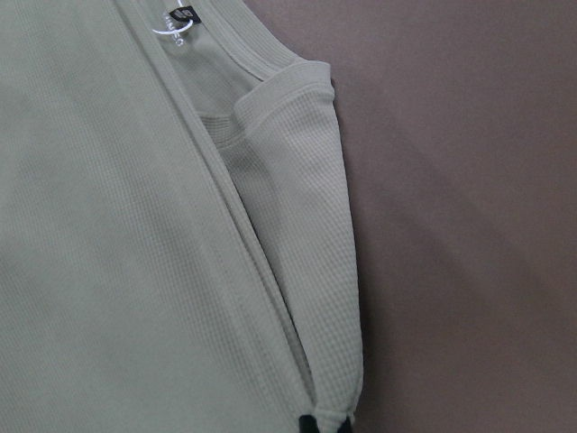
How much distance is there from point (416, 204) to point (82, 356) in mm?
203

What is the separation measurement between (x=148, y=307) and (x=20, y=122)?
0.152 m

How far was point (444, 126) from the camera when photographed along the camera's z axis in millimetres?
218

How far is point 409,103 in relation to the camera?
22.3 cm

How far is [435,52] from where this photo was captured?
0.223m

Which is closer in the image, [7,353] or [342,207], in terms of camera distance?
[342,207]

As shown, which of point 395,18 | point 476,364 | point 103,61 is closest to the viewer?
point 476,364

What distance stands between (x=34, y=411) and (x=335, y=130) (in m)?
0.232

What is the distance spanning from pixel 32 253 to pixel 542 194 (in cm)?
28.3

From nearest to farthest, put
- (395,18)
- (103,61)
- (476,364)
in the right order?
(476,364)
(395,18)
(103,61)

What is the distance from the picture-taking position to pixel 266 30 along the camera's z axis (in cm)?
24.5

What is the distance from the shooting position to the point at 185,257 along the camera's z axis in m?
0.218

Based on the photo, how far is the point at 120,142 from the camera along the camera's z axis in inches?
9.68

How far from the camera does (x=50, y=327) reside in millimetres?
242

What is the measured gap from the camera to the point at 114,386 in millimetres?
228

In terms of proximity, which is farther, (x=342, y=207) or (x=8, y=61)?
(x=8, y=61)

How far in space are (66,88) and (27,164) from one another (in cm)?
5.3

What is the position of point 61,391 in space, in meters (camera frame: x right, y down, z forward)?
(-0.128, 0.100, 0.234)

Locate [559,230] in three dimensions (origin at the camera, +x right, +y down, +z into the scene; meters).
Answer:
(0.129, 0.007, 0.199)

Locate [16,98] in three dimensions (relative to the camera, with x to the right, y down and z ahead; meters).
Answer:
(-0.177, -0.076, 0.270)

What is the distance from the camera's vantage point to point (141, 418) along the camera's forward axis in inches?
8.71

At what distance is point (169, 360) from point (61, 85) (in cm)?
18.4

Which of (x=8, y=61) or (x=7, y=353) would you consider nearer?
(x=7, y=353)
